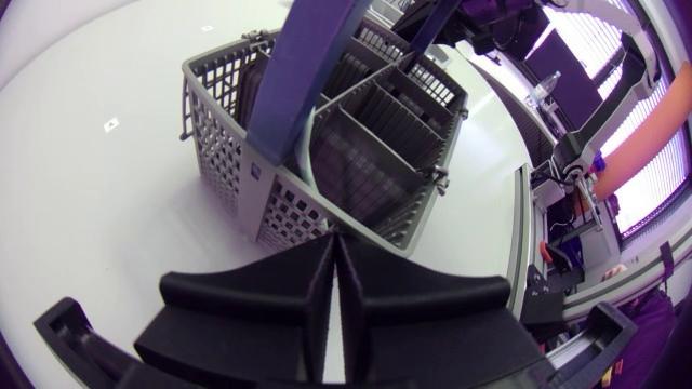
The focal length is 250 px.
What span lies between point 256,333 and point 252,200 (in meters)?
0.11

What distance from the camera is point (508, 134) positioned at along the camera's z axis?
561 mm

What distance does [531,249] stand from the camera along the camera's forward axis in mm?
283

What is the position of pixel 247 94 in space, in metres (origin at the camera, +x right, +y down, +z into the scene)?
(-0.065, -0.060, 0.166)

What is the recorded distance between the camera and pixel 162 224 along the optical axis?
163mm

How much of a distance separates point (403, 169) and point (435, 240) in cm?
16.2

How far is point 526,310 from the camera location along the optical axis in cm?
20.5

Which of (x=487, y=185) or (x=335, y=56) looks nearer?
(x=335, y=56)

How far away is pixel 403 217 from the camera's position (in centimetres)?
12.6

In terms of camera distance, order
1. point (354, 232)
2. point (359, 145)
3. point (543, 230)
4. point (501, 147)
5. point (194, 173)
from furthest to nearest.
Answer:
point (501, 147) → point (543, 230) → point (194, 173) → point (359, 145) → point (354, 232)

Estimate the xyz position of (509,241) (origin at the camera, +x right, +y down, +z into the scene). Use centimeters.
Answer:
(29.0, 10.9, 32.4)

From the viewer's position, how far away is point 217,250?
0.569 ft

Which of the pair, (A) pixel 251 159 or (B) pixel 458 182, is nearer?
(A) pixel 251 159

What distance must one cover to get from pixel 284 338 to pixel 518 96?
1.41m

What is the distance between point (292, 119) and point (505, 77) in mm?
1505

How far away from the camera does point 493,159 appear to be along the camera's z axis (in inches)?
17.01

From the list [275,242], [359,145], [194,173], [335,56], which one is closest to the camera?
[335,56]

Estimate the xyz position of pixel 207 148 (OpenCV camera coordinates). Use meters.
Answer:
(-0.086, -0.019, 0.147)

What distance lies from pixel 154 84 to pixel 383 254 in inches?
12.16

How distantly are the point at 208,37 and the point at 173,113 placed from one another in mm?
173

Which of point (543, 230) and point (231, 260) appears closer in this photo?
point (231, 260)

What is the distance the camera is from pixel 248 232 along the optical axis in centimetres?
17.9

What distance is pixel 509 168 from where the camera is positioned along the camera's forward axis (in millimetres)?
452
